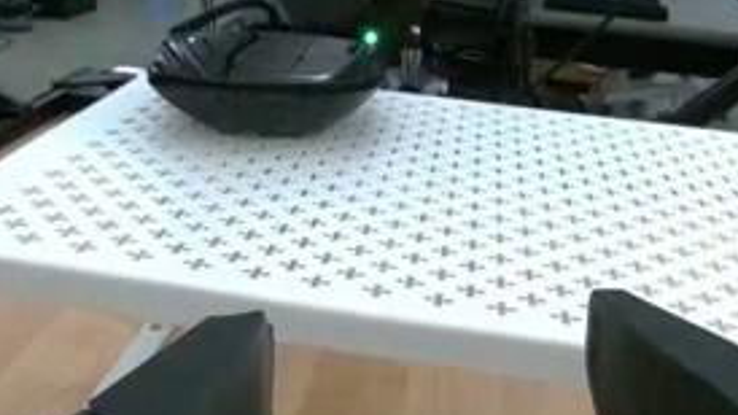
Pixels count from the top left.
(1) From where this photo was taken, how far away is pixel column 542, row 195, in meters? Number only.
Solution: 0.308
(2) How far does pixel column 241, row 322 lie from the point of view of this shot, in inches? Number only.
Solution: 3.8
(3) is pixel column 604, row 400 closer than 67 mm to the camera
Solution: No.
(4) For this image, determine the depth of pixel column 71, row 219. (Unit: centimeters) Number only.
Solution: 25.5
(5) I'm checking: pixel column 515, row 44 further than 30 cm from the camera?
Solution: Yes.
